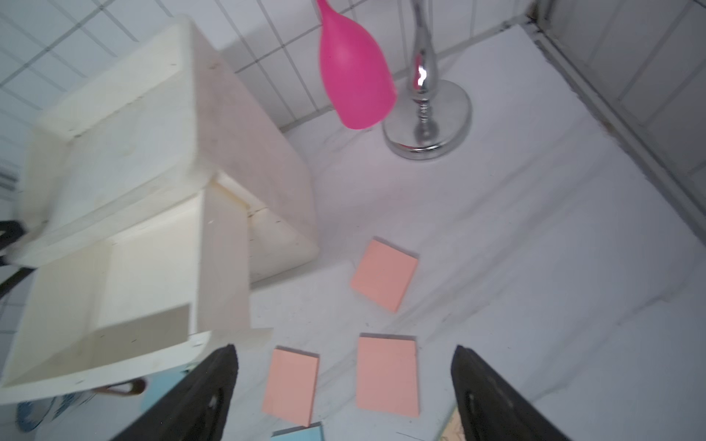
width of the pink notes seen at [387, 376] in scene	0.079 meters
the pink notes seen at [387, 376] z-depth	0.314 meters
